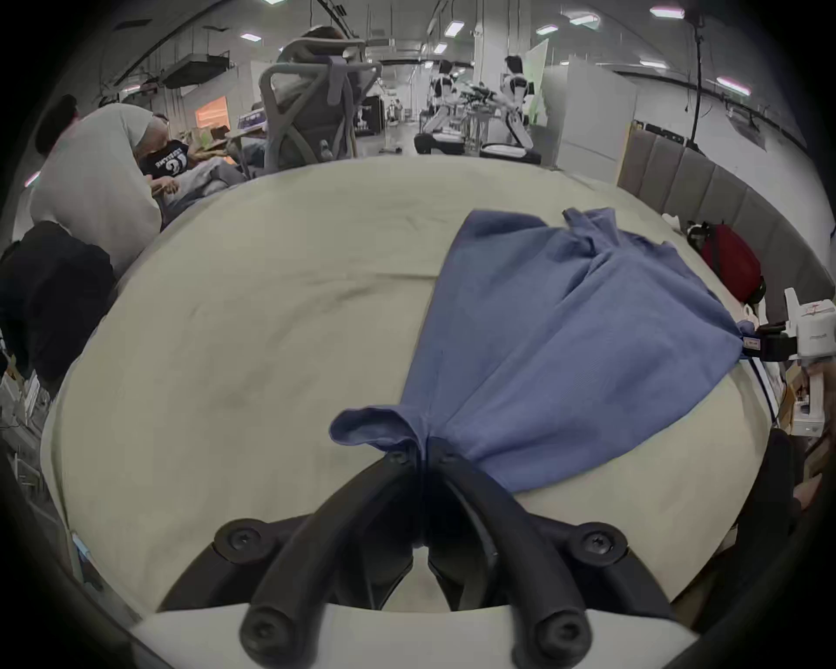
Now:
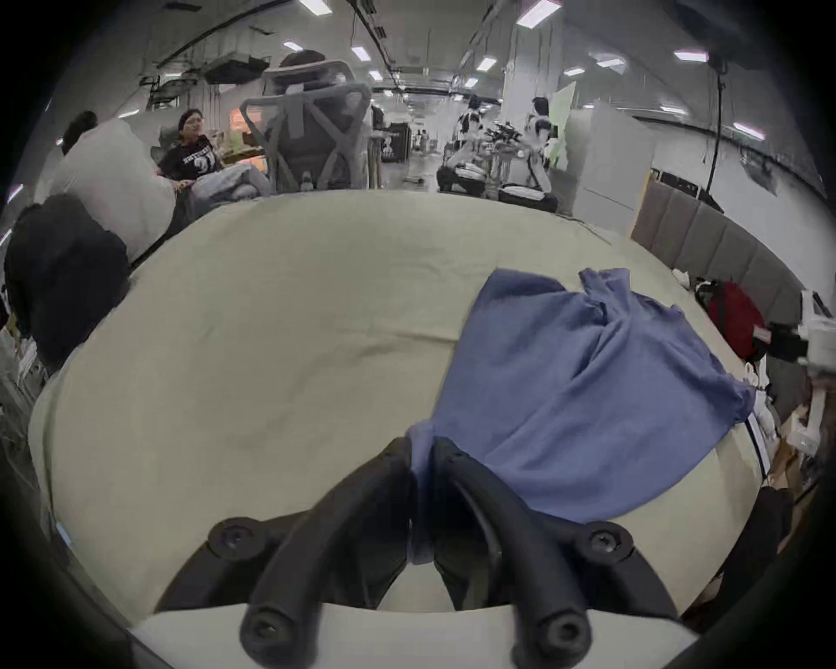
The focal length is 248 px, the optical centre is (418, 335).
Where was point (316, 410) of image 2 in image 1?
[298, 357]
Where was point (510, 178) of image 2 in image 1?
[490, 138]
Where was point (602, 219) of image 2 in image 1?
[588, 172]
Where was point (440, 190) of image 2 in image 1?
[419, 154]
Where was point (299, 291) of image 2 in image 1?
[278, 255]
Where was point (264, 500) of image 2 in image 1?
[251, 455]
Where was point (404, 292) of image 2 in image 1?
[382, 241]
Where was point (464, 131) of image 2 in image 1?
[437, 96]
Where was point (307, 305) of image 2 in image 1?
[286, 266]
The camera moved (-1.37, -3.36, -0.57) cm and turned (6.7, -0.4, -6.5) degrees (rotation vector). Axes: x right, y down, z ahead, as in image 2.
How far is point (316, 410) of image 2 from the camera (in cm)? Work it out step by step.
Same point in image 1: (298, 357)
Lens distortion: too large to triangulate
Depth by eye ≈ 18.7 cm
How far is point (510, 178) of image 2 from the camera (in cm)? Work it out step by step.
Same point in image 1: (490, 138)
Lens distortion: too large to triangulate
Depth by eye ≈ 293.7 cm
